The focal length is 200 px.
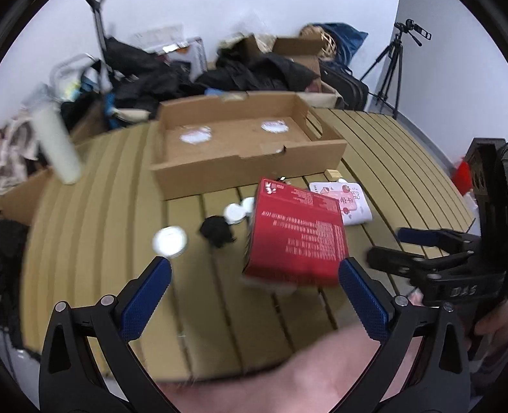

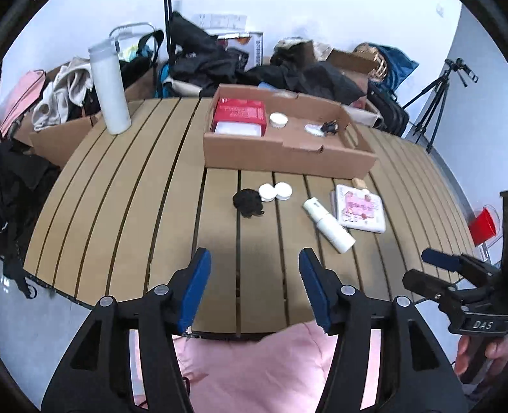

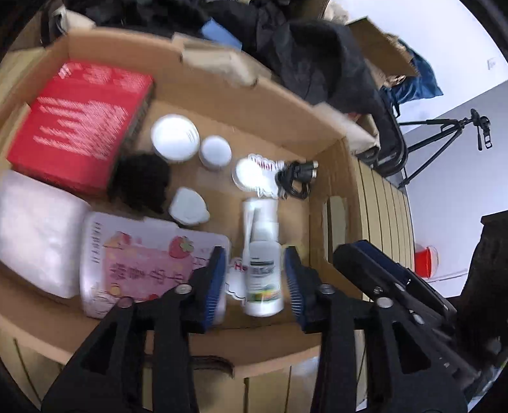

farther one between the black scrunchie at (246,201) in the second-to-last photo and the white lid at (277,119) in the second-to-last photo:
the white lid
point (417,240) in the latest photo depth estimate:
157.8 centimetres
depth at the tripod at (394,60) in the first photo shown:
66.3 centimetres
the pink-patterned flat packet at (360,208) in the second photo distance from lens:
29.6 centimetres
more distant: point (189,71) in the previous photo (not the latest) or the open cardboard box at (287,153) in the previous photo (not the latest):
point (189,71) in the previous photo (not the latest)
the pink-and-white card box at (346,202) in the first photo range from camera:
28.3 centimetres
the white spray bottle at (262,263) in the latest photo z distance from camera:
14.0 centimetres
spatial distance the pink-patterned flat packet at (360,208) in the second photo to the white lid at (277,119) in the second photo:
25.5 centimetres
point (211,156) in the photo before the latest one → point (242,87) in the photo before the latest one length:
20.9 centimetres
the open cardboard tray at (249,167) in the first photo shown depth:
27.6 centimetres
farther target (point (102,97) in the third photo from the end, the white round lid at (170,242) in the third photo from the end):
point (102,97) in the third photo from the end
